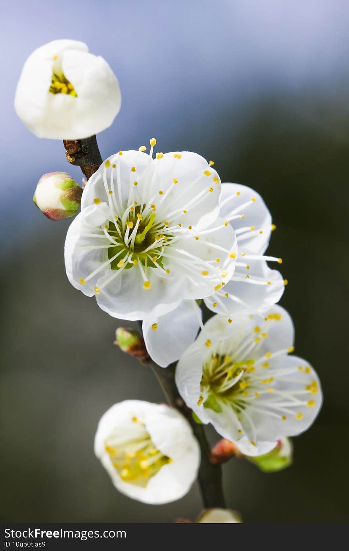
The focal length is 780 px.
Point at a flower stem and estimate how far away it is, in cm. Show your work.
Position in the image: (206, 465)
Edges: (155, 364), (222, 508)
Size in pixels = sqrt((222 - 155)^2 + (508 - 364)^2) = 159 px
Actual size ≈ 2.4 cm
Distance = focal length * actual size / size in pixels = 780 * 2.4 / 159 = 11.8 cm
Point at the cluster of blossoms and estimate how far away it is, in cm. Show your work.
Position in the image: (167, 281)
Edges: (65, 43), (237, 519)
Size in pixels = sqrt((237 - 65)^2 + (519 - 43)^2) = 506 px
Actual size ≈ 7.2 cm
Distance = focal length * actual size / size in pixels = 780 * 7.2 / 506 = 11.1 cm
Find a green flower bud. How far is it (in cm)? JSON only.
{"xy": [58, 196], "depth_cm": 10.6}
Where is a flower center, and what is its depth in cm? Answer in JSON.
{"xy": [135, 457], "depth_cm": 11.5}
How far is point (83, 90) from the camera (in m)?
0.097
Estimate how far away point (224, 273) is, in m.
0.108
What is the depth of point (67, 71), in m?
0.098
